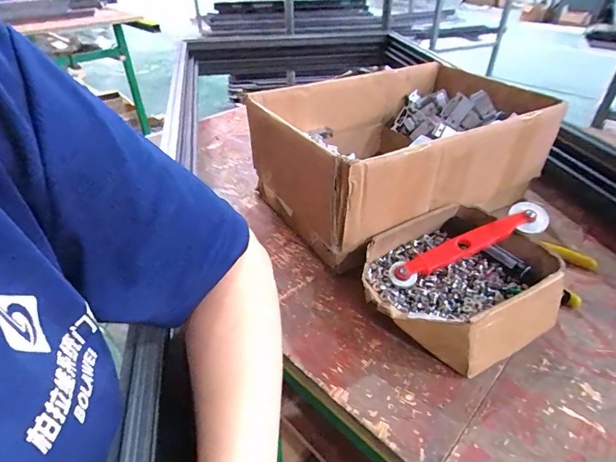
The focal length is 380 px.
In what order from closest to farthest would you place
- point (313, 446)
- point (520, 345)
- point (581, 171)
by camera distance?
point (520, 345), point (313, 446), point (581, 171)

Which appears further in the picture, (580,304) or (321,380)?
(580,304)

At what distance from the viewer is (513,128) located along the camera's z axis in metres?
0.469

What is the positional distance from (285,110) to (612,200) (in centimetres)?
48.6

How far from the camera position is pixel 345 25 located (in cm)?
256.3

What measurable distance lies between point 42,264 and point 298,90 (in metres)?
0.479

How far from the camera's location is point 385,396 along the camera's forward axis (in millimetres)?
362

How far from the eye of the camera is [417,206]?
45.4 cm

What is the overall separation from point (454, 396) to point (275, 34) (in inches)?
107.83

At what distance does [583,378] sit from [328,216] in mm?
302

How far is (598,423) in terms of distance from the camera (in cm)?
34.2

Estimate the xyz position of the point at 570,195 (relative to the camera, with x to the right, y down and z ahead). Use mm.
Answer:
(409, -56, 600)

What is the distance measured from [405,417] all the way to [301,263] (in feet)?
0.741

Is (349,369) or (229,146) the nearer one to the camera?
(349,369)

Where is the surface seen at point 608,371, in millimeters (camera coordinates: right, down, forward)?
(299, 140, 383)

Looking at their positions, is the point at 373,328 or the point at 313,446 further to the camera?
the point at 313,446

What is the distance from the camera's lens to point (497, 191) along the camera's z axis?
0.554 m

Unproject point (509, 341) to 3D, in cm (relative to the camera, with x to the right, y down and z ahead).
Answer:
(20.2, 11.1, 38.6)

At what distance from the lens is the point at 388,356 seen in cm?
39.6

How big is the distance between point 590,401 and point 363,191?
0.292 m

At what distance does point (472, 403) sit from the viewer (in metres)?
0.358

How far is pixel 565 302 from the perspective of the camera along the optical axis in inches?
17.81

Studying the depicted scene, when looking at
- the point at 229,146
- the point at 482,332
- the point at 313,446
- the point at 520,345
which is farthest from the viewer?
the point at 229,146
